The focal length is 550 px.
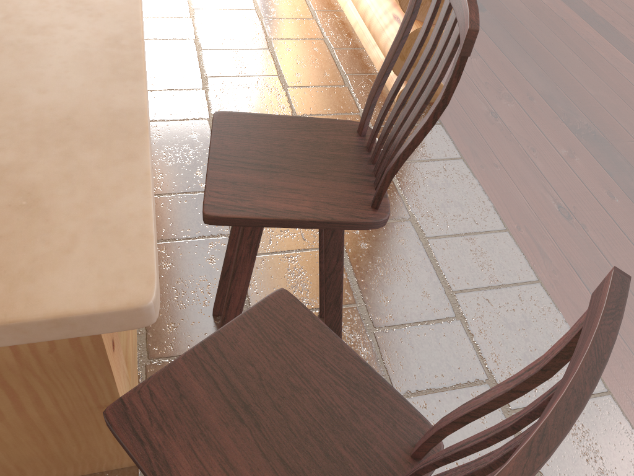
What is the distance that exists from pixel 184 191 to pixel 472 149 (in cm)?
152

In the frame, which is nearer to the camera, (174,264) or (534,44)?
(174,264)

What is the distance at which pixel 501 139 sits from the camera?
3.02 metres

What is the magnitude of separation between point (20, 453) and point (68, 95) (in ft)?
3.56

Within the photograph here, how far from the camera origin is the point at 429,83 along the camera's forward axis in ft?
3.65

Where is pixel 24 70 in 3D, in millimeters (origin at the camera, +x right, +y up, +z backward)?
(-409, 234, -768)

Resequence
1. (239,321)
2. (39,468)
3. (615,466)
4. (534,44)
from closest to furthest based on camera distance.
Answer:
1. (239,321)
2. (39,468)
3. (615,466)
4. (534,44)

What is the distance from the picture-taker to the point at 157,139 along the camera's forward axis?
2.66 metres

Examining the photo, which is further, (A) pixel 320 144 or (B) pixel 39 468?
(B) pixel 39 468

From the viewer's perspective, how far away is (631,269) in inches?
96.6

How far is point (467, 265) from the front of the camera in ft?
7.70

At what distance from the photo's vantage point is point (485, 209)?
2.61m

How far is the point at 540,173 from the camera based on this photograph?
2852mm

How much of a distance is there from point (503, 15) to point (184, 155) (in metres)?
2.85

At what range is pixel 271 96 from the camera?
119 inches

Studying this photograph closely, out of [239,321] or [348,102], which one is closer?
[239,321]

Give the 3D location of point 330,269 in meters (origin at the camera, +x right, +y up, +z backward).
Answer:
(0.04, -0.08, -1.45)

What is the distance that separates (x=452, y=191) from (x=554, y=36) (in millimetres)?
2104

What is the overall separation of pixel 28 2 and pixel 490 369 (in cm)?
179

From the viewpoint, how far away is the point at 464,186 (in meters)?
2.70

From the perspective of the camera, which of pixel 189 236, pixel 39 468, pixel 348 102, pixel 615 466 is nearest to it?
pixel 39 468

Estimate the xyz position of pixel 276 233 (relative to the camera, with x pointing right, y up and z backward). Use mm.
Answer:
(-173, 20, -2338)

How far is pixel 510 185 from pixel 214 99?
1605 mm
